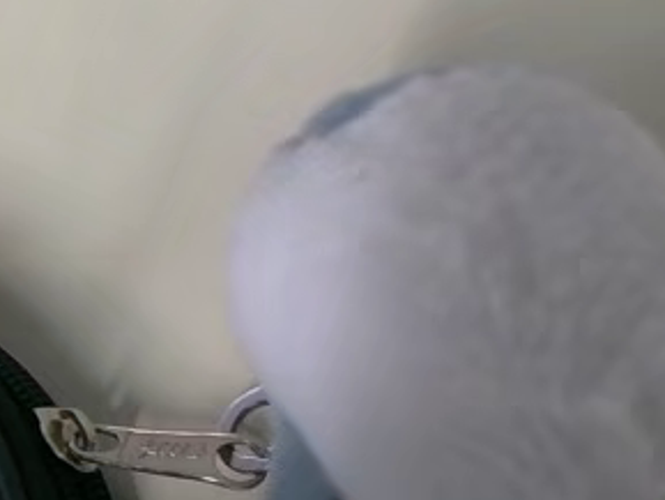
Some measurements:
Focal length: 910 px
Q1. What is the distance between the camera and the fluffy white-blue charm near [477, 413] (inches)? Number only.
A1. 2.3

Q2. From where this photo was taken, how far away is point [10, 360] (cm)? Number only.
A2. 14.7

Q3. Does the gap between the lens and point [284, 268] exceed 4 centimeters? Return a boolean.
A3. True

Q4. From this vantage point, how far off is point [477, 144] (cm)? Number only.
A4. 6.6

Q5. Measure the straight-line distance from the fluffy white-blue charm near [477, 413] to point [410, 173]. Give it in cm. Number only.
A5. 1.8

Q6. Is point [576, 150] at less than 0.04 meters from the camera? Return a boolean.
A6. False

